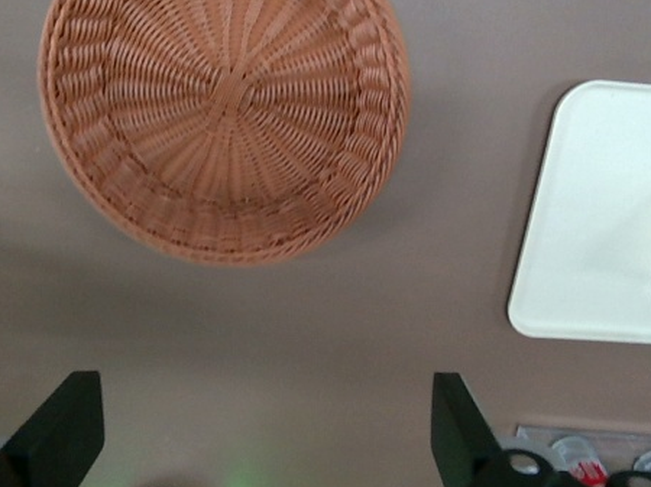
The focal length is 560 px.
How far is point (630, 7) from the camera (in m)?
0.475
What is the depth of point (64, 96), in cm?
45.0
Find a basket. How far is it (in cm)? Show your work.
Location: (223, 78)
Edges: (38, 80), (408, 80)
Apparent size = 408 − 38 = 370 px
Actual size ≈ 28.9 cm
Distance = focal length × actual size ÷ apparent size = 560 × 28.9 ÷ 370 = 43.7 cm
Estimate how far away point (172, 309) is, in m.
0.580
